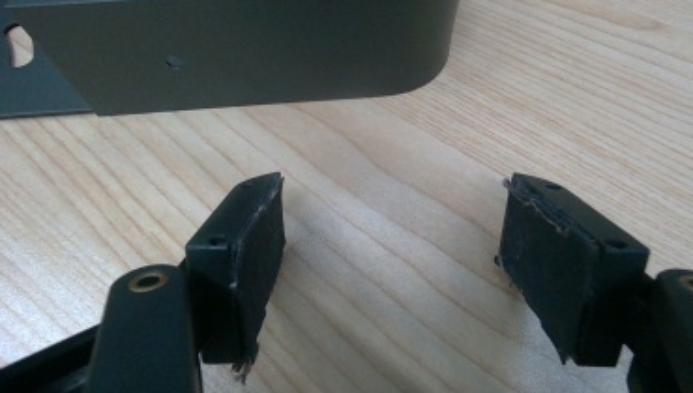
Relative to the camera, the tray wall at (238, 47) sits at a depth of 4.4 inches.
A string stretched from the surface at (263, 101) to the tray wall at (238, 47) would measure 0.9 inches.
The surface at (25, 257) is at a depth of 4.3 inches.
As for the surface at (4, 283) and the surface at (141, 124), the farther away is the surface at (141, 124).
The estimated depth of the surface at (32, 242) from the camera is 4.4 inches.
The distance from the camera to the surface at (208, 53) comes out to 4.5 inches.
